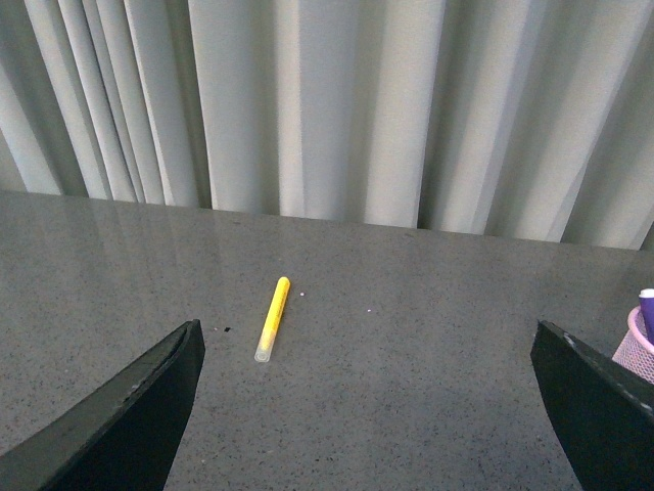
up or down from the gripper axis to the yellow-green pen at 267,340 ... down
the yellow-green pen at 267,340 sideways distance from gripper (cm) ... 7.2 to the left
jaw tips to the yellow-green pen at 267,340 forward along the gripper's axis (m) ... 0.249
